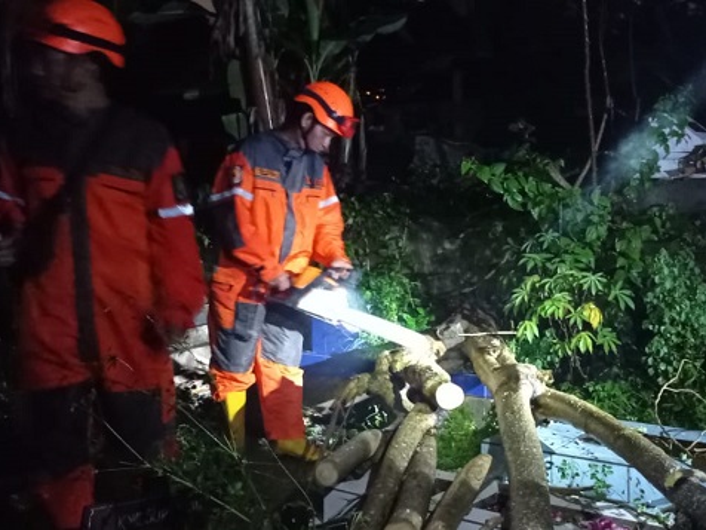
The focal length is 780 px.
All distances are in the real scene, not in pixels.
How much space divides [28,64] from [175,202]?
27.4 inches

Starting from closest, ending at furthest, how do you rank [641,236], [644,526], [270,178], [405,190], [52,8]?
[52,8] < [644,526] < [270,178] < [641,236] < [405,190]

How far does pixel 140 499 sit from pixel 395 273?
3061mm

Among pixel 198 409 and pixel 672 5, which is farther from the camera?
pixel 672 5

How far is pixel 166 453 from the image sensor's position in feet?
11.0

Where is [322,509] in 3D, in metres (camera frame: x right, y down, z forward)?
(-0.13, 1.05, 3.37)

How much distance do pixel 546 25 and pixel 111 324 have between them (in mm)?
4829

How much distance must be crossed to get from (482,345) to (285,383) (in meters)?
1.21

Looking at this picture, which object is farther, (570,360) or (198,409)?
(570,360)

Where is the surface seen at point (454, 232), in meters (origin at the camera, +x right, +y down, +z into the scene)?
(0.74, -0.24, 5.73)

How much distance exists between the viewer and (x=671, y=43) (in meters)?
5.46

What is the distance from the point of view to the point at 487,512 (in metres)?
3.19

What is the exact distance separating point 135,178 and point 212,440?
5.03ft

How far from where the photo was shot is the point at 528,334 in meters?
4.92

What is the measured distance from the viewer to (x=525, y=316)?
5.15m

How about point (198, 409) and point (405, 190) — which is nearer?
point (198, 409)

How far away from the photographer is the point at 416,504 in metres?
3.01

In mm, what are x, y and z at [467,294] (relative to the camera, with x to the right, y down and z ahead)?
(829, 214, 5640)

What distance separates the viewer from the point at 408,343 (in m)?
4.29

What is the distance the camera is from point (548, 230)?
5.01 meters

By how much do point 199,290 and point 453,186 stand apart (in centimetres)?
313

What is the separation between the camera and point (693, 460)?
3.39 m

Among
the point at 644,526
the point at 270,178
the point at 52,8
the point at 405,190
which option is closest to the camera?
the point at 52,8
